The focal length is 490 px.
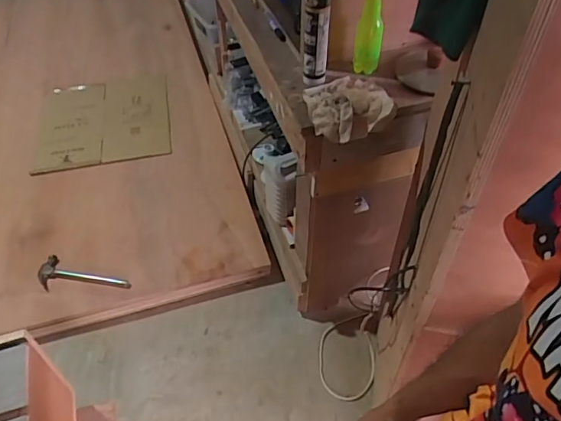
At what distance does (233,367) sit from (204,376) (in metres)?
0.089

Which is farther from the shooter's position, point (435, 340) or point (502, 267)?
point (435, 340)

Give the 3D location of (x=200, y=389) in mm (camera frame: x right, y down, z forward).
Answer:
(-242, 538, 1479)

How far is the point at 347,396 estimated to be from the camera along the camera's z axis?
1.429m

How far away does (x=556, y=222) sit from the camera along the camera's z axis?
394mm

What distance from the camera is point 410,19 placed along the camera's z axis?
1.131m

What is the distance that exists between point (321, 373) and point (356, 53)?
0.920m

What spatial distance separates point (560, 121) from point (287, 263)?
1.127m

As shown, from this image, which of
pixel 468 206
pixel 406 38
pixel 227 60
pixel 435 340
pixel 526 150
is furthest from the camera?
pixel 227 60

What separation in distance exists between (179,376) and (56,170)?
3.362 feet

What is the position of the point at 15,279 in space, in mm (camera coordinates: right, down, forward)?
(-907, 235, 1658)

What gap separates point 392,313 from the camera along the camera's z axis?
1.160 meters

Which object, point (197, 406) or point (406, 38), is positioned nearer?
point (406, 38)

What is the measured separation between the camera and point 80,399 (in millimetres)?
1443

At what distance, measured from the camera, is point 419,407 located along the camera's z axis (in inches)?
25.52

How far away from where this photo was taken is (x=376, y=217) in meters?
1.362

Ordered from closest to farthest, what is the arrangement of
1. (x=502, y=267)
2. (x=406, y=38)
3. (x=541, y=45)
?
(x=541, y=45)
(x=502, y=267)
(x=406, y=38)

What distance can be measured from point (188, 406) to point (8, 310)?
0.625 m

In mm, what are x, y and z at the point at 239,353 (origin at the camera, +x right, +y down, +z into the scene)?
(-130, 446, 1546)

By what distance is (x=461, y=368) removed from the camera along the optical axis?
57.1 centimetres

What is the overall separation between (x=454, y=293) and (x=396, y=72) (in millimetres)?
566

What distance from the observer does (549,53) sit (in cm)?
49.3

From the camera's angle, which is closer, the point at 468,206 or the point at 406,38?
the point at 468,206
